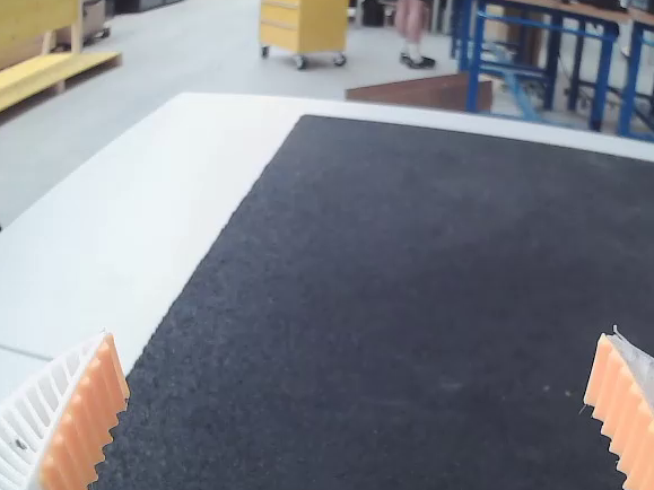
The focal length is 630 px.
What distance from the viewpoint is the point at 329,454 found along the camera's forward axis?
350mm

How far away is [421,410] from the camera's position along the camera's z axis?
0.39 meters

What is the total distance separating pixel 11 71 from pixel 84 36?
1768 mm

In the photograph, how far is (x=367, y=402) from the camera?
15.45 inches

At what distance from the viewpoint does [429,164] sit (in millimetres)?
798

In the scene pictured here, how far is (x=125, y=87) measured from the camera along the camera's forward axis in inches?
166.74

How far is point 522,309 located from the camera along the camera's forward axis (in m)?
0.50

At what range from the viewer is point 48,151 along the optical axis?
3.02m

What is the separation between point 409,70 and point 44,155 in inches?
132.46

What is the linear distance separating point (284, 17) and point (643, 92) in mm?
3246

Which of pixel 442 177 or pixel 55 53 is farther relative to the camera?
pixel 55 53

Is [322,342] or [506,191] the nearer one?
[322,342]

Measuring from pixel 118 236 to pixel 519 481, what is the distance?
45.0 centimetres

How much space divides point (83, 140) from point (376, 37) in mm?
4416

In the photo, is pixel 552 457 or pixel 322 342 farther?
pixel 322 342

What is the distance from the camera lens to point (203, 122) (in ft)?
3.09

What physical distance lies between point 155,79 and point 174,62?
0.60 meters

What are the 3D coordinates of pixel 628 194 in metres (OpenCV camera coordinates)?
(0.407, -0.069, 0.759)

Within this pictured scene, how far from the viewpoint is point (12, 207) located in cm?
241.6

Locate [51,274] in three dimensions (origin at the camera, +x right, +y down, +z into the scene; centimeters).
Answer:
(-26.1, 2.8, 53.3)

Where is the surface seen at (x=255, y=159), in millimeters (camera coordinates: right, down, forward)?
(-92, -110, 797)

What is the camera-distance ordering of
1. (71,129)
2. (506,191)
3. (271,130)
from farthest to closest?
(71,129), (271,130), (506,191)

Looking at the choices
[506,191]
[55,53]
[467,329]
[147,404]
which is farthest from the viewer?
[55,53]
